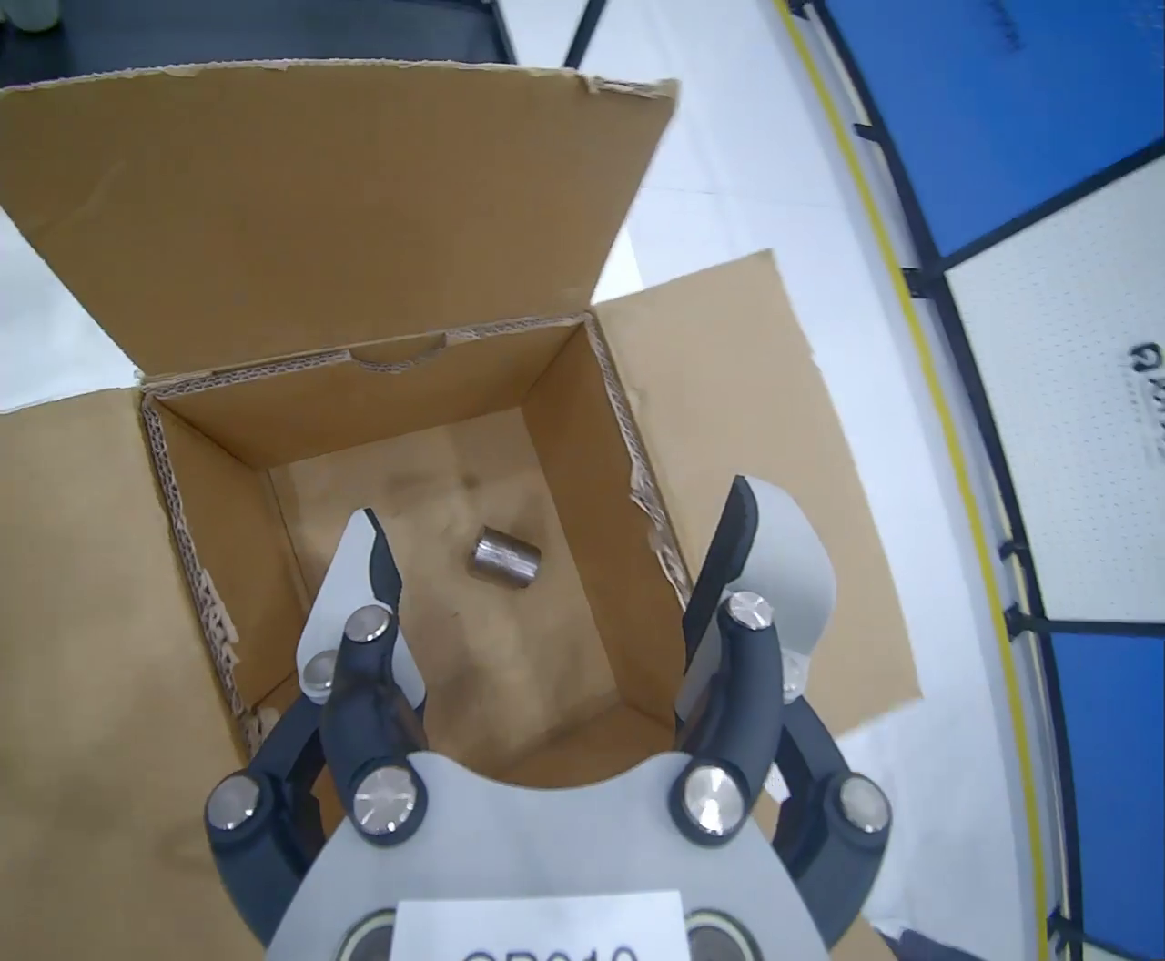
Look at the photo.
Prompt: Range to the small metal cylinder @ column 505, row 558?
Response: about 14.0 in

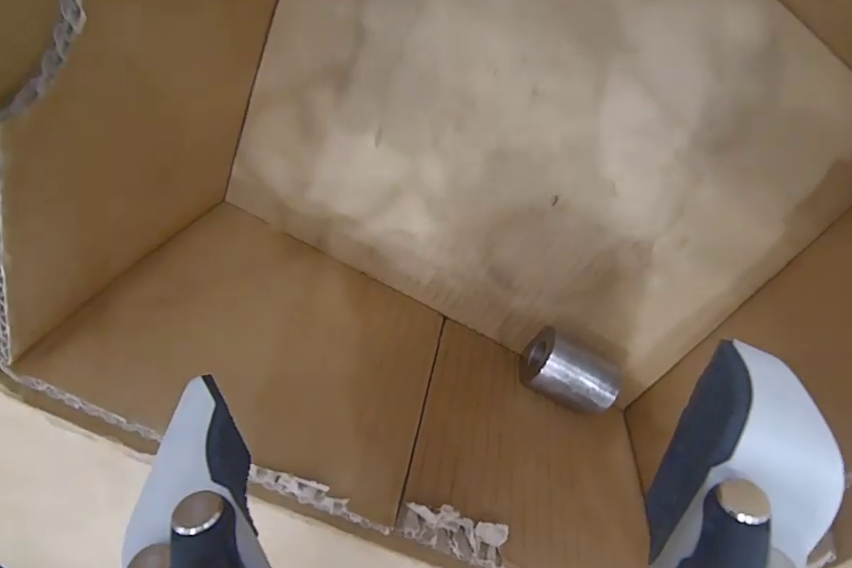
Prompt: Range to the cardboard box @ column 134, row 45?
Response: about 5.6 in

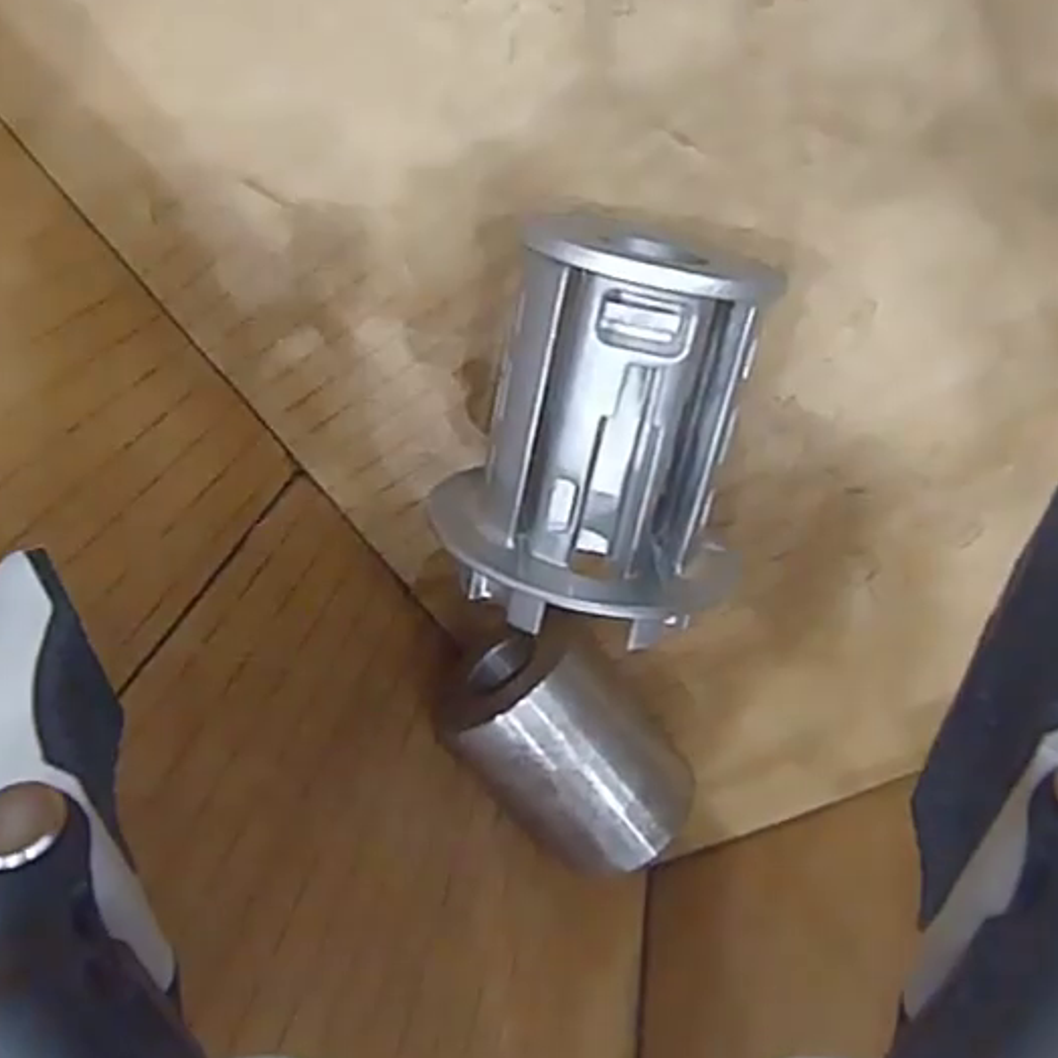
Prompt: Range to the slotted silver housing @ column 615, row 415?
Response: about 6.2 in

